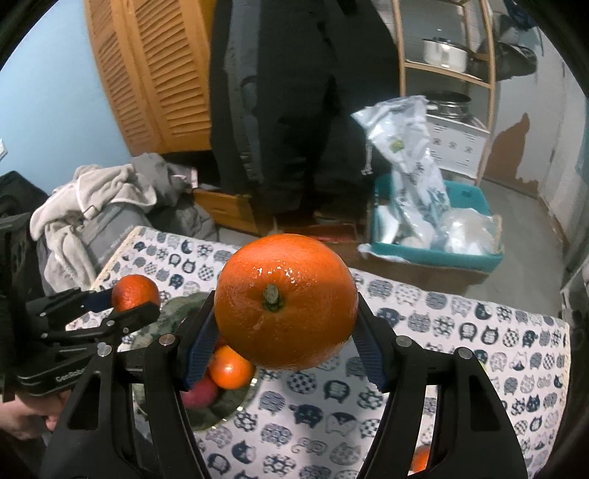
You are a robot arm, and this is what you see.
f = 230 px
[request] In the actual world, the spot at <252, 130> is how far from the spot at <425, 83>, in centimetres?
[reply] 71.6 centimetres.
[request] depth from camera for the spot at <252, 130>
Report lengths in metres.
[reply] 0.513 metres.
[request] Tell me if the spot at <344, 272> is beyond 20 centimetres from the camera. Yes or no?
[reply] No.
